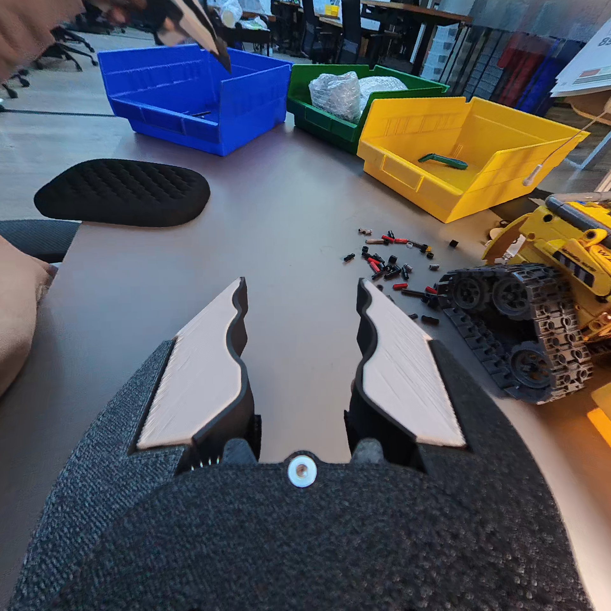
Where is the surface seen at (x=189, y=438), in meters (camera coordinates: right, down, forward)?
(-0.028, 0.032, 0.061)

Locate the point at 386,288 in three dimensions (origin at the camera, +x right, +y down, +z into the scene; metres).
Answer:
(0.087, -0.018, 0.275)

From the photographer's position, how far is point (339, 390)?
0.20 m

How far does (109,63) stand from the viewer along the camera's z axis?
39.8cm

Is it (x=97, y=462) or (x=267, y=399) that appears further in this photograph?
(x=267, y=399)

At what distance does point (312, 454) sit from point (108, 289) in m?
0.22

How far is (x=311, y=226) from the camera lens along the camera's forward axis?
0.34 metres

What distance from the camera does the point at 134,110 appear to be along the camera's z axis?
0.41 meters

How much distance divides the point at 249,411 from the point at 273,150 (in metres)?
0.52

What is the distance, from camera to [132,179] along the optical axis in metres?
0.32

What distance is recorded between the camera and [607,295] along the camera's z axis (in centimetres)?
15.5

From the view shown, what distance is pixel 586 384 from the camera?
0.733 feet

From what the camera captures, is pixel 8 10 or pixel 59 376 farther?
pixel 8 10

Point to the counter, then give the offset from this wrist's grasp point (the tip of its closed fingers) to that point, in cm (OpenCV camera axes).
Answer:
[264,205], offset (-5.7, -12.5, 20.4)

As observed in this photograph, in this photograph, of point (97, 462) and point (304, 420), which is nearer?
point (97, 462)

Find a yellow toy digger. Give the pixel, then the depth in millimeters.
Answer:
(545, 297), 181 millimeters

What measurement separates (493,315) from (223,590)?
0.30 metres

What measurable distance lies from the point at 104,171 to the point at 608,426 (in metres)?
0.56

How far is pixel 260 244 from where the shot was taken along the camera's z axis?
0.30 m
